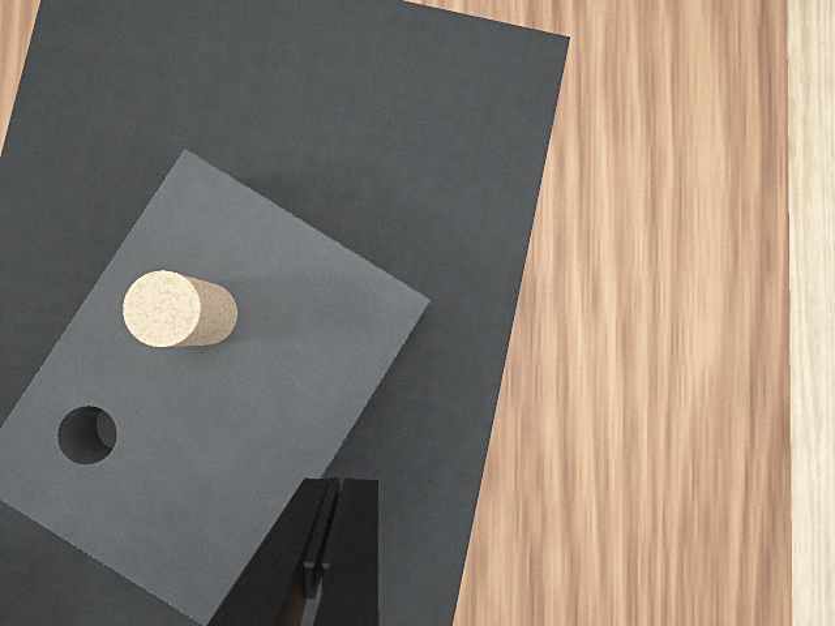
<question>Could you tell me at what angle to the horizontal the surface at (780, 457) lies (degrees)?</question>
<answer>about 0 deg</answer>
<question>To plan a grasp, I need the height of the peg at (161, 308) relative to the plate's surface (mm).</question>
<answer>about 31 mm</answer>
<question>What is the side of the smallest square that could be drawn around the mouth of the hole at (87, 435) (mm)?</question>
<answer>about 19 mm</answer>
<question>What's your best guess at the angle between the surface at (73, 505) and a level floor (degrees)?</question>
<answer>about 0 deg</answer>
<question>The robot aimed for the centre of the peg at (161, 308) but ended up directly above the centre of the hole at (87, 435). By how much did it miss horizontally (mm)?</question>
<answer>about 54 mm</answer>
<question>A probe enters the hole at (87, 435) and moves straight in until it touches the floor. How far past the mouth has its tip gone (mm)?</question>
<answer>about 21 mm</answer>
